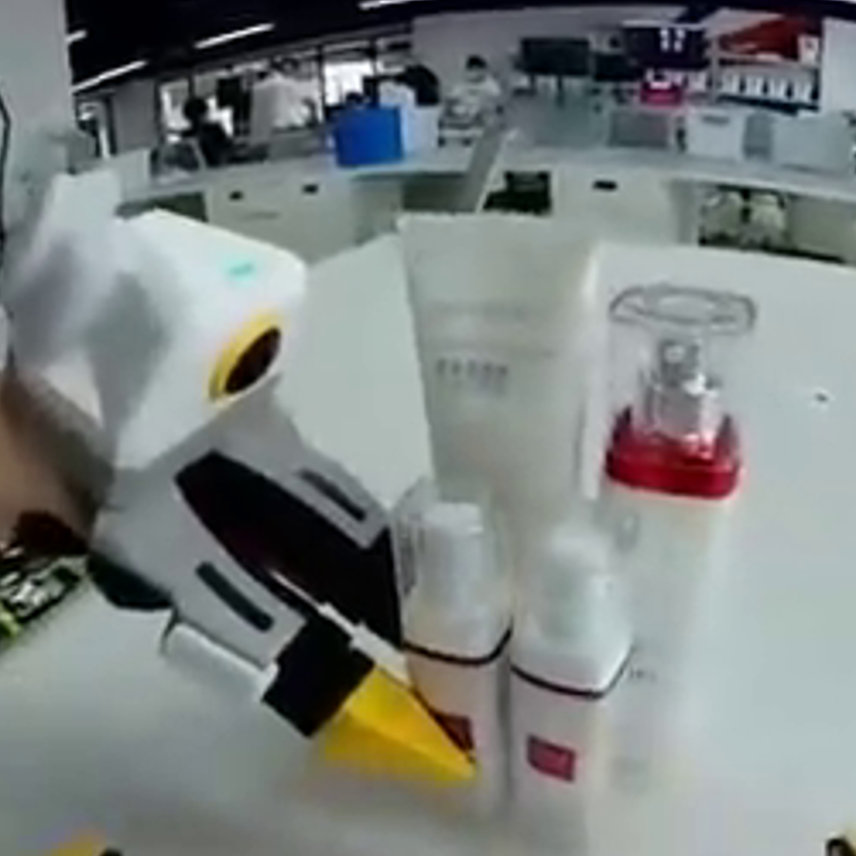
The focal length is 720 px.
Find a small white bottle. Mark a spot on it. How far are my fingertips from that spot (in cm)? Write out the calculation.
Where the fingertips would meet: at (534, 828), depth ≈ 12.8 cm
Small white bottle: at (457, 621), depth ≈ 19.1 cm
Ahead = object depth - fingertip depth = 19.1 - 12.8 = 6.3 cm
Right of the fingertips ≈ -1.6 cm
Down from the fingertips ≈ -3.2 cm
Total distance = sqrt(ahead^2 + right^2 + down^2) = sqrt(6.3^2 + (-1.6)^2 + (-3.2)^2) = 7.2 cm
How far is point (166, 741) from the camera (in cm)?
27.7
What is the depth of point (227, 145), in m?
3.82
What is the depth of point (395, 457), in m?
0.48
